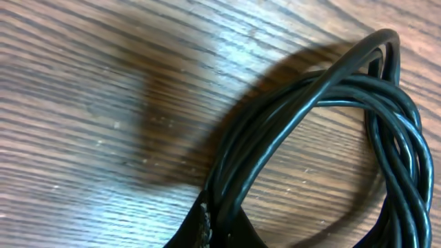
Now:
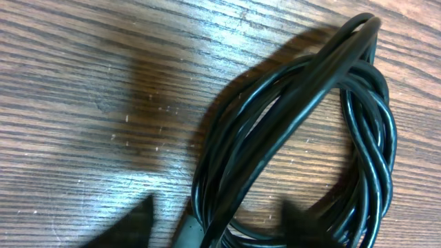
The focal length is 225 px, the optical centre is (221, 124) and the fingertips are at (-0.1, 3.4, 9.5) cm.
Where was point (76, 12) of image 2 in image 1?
[79, 10]
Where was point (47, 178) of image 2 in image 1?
[20, 179]
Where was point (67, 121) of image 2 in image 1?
[52, 121]
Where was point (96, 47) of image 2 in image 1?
[95, 48]
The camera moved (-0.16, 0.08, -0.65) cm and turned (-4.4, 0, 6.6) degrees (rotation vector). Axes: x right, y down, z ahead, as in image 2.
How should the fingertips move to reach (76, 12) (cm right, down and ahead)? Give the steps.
Same point in image 1: (79, 10)
Lens distortion: small
Corrected for the turn = (79, 10) rotated by (4.4, 0, -6.6) degrees = (60, 6)
Parallax in x = 60 - 76 = -16 px
Pixels from centre = 60 - 221 = -161 px
Depth = (focal length * move right - pixels from centre * move ahead) / parallax = (225 * (-0.16) - (-161) * (-0.65)) / (-16) = (-36 - 104.65) / (-16) = -140.65 / (-16) = 8.8 cm
Right of the camera = (x - centre x) * depth / focal length = (76 - 221) * 8.8 / 225 = -5.7 cm
Down from the camera = (y - centre y) * depth / focal length = (12 - 124) * 8.8 / 225 = -4.4 cm
Offset = (right, down, depth) - fingertips = (-5.7, -4.4, 8.8) - (-0.1, 3.4, 9.5) = (-5.6, -7.8, -0.7) cm
Between the fingers? no
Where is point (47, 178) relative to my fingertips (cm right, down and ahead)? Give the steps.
Same point in image 1: (20, 179)
Lens distortion: small
Corrected for the turn = (20, 179) rotated by (4.4, 0, -6.6) degrees = (30, 183)
Parallax in x = 30 - 47 = -17 px
Pixels from centre = 30 - 221 = -191 px
Depth = (focal length * move right - pixels from centre * move ahead) / parallax = (225 * (-0.16) - (-191) * (-0.65)) / (-17) = (-36 - 124.15) / (-17) = -160.15 / (-17) = 9.4 cm
Right of the camera = (x - centre x) * depth / focal length = (47 - 221) * 9.4 / 225 = -7.3 cm
Down from the camera = (y - centre y) * depth / focal length = (178 - 124) * 9.4 / 225 = 2.3 cm
Offset = (right, down, depth) - fingertips = (-7.3, 2.3, 9.4) - (-0.1, 3.4, 9.5) = (-7.2, -1.1, -0.1) cm
Between the fingers? no
